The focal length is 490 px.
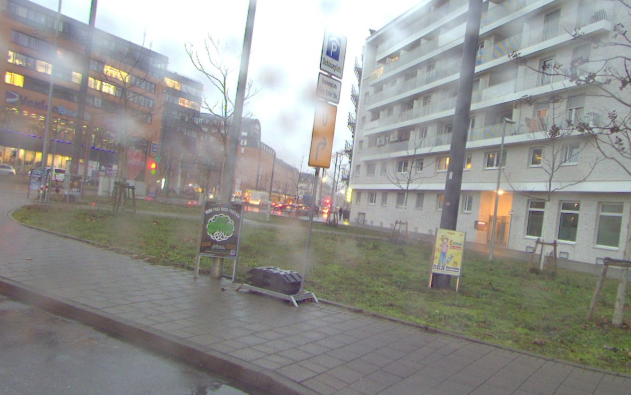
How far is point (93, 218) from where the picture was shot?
16683mm

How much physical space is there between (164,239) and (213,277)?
4.58m

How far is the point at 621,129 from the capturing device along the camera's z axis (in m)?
6.49

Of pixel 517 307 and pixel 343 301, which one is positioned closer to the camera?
pixel 343 301

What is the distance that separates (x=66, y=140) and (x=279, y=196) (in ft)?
41.7

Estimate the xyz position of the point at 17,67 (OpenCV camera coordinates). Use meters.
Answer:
(-46.67, -19.57, 84.60)

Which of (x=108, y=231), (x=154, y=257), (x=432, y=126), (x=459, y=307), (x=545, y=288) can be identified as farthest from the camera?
(x=432, y=126)

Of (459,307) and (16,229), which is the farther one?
(16,229)

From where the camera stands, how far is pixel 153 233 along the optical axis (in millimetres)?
14659

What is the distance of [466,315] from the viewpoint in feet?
24.9

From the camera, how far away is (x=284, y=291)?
728 cm

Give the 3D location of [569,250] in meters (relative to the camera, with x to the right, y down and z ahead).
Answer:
(14.64, 2.91, 27.02)

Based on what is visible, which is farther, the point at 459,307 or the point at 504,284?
the point at 504,284

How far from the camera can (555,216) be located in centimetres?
2831

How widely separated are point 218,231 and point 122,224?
9.03 m

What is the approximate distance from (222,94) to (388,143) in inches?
1598

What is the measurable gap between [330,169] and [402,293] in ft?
10.4

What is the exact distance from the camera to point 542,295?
10489mm

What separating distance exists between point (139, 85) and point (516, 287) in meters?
13.3

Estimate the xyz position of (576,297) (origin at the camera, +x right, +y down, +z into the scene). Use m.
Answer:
(6.04, 2.21, 10.81)

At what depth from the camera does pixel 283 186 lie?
7.17 metres

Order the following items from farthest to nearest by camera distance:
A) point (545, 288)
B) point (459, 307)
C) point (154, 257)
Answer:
point (545, 288), point (154, 257), point (459, 307)

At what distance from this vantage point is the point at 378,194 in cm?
5291
